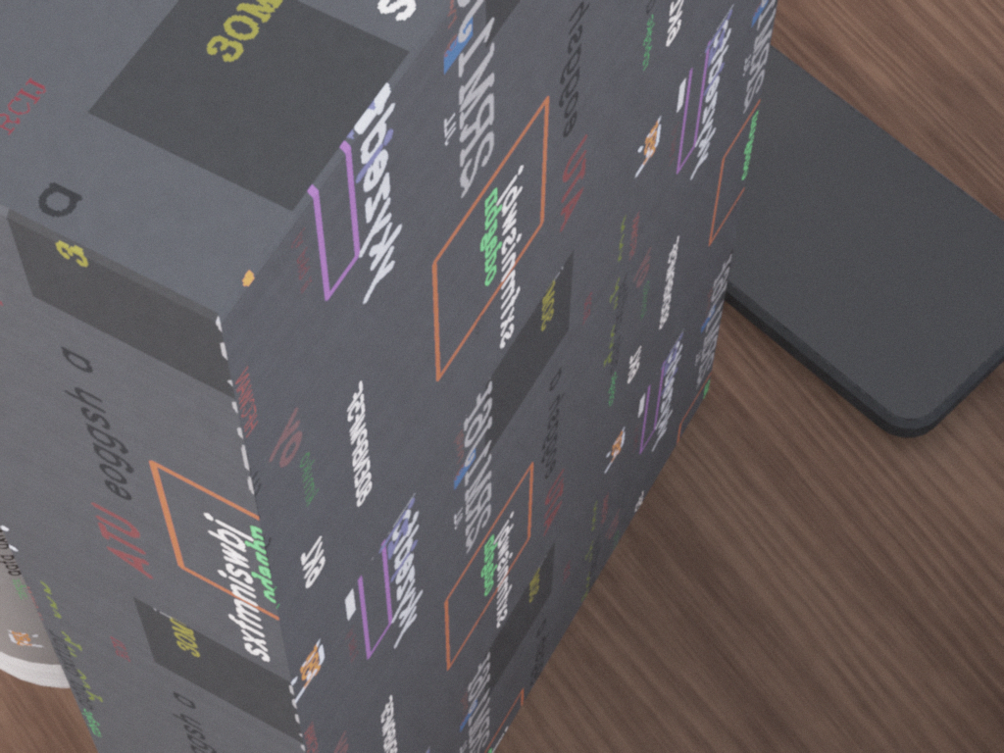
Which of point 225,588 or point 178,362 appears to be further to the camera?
point 225,588

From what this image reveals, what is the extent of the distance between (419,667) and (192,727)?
0.05 m

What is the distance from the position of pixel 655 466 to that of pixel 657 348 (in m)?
0.07

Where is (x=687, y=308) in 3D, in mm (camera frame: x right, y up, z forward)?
(43, 16, 511)

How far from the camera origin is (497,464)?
408mm

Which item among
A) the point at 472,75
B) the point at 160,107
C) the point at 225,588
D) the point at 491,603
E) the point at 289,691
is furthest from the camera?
the point at 491,603

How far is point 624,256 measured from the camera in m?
0.43

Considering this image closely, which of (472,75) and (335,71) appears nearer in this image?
(335,71)

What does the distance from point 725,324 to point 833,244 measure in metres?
0.04

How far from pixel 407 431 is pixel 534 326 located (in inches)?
2.01

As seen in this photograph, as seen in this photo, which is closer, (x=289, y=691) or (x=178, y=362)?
(x=178, y=362)

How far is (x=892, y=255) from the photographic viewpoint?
60.4 cm

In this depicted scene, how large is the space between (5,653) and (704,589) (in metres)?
0.17

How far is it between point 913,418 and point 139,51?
0.35 metres

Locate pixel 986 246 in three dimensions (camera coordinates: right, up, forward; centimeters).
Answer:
(13.3, 3.6, 60.5)

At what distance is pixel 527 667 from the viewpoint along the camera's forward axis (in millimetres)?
530

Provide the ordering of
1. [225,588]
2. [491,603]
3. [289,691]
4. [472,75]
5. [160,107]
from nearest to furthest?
1. [160,107]
2. [472,75]
3. [225,588]
4. [289,691]
5. [491,603]

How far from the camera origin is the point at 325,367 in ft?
0.96

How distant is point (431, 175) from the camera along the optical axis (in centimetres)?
29.9

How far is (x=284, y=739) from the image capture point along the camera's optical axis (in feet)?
1.23

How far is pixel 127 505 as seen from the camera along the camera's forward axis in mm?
320

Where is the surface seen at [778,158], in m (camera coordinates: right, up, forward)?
(0.078, 0.061, 0.620)

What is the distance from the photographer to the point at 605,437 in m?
0.49
